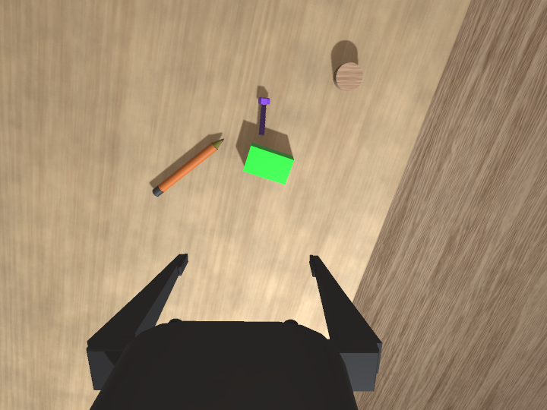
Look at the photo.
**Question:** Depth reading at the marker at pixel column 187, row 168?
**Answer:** 44.6 centimeters.

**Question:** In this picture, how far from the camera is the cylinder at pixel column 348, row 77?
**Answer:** 40.2 centimeters.

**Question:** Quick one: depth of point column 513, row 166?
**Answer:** 136.9 centimeters.

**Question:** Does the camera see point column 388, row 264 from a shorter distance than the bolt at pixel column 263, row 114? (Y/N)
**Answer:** N.

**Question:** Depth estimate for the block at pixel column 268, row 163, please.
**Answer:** 43.1 centimeters.

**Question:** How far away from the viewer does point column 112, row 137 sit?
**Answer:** 44.3 centimeters.

